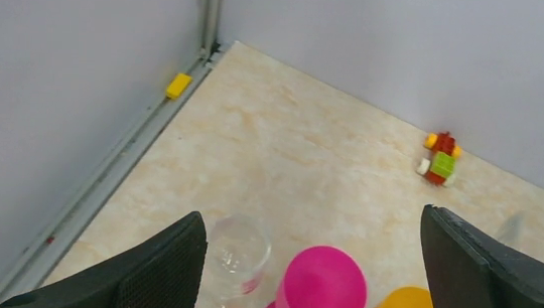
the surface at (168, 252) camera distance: 111mm.
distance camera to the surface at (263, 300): 551mm.
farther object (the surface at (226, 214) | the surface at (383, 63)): The surface at (383, 63).
